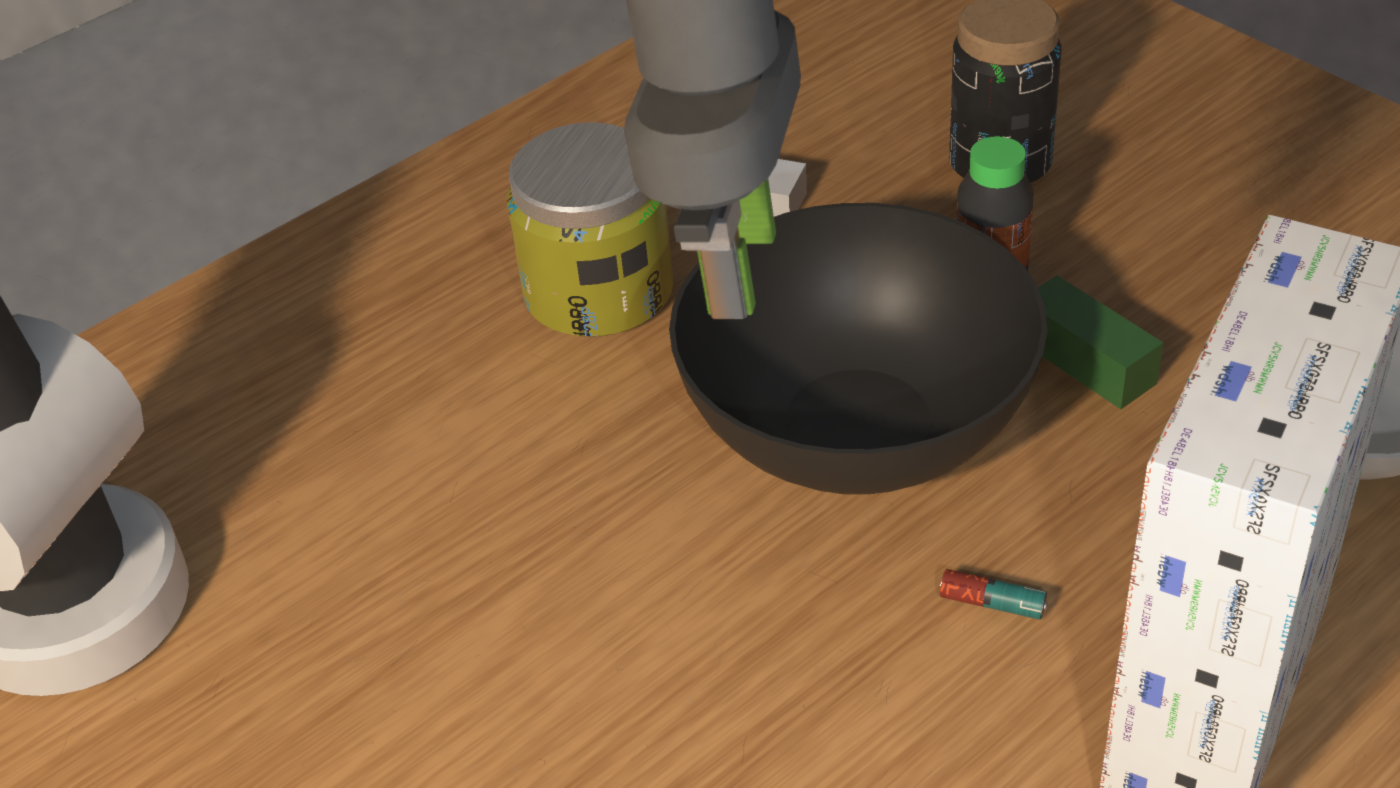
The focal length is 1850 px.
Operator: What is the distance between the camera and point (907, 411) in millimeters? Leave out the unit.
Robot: 998
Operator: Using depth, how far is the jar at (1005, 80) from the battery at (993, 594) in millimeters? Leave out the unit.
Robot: 335
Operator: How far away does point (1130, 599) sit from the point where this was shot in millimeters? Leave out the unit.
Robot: 716
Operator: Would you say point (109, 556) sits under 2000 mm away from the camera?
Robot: yes
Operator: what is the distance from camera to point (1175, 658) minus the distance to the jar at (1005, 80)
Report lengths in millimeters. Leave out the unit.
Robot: -348
